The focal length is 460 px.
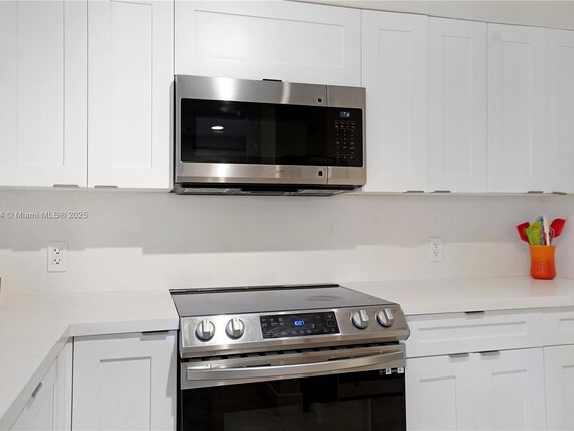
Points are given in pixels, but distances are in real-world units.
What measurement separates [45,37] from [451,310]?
71.5 inches

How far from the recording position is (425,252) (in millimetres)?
2423

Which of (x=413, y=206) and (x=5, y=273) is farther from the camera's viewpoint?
(x=413, y=206)

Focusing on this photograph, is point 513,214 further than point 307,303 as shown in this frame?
Yes

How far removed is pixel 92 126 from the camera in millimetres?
1716

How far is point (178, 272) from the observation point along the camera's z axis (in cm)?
210

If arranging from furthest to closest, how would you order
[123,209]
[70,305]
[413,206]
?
1. [413,206]
2. [123,209]
3. [70,305]

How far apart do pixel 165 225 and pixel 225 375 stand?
86cm

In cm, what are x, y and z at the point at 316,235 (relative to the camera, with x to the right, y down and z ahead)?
(14, 10, 227)

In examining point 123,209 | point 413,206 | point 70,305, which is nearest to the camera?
point 70,305

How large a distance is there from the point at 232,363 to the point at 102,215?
96 cm

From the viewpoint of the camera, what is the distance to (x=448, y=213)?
247 cm

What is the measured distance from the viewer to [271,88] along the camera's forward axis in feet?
6.01

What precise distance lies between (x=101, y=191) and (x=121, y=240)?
233mm

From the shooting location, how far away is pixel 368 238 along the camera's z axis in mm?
2344

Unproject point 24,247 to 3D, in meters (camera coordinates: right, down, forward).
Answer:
(-1.11, 0.14, 1.94)

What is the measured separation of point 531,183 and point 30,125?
2.17 metres

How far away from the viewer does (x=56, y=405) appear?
53.7 inches

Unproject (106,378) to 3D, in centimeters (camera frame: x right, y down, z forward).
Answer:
(-57, 51, 145)

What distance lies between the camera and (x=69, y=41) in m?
1.69

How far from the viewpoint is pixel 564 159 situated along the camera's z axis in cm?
227

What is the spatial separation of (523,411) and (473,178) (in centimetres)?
100
